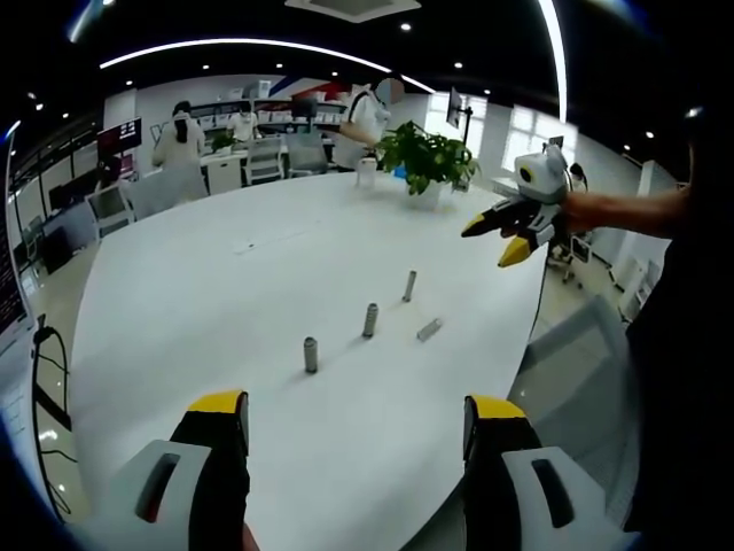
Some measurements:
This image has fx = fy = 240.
the spot at 281,108 camera distance: 4.32 m.
viewer distance to the spot at 314,84: 4.37 m.
measured depth of the spot at 428,111: 4.67 m.
the spot at 410,189 distance from viewpoint: 0.82 m.
closer to camera (the spot at 470,91 vs the spot at 184,171): The spot at 184,171.
